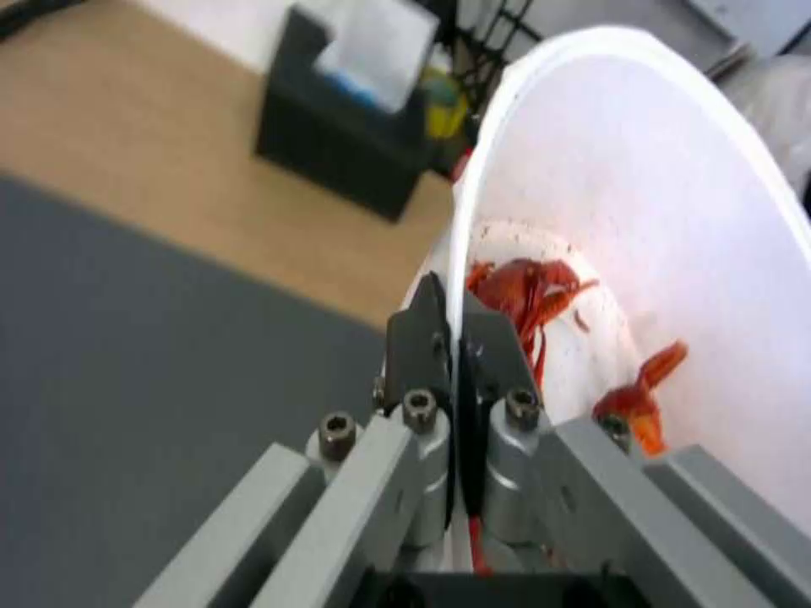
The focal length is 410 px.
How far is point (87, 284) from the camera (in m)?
0.38
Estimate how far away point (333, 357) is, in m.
0.46
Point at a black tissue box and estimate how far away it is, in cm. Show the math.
Pixel: (364, 153)
Endpoints: (267, 77), (427, 155)
Apparent size = sqrt((427 - 267)^2 + (155 - 77)^2) = 178 px
True size ≈ 20.5 cm
Depth = focal length * true size / apparent size = 410 * 20.5 / 178 = 47.2 cm
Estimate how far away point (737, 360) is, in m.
0.21
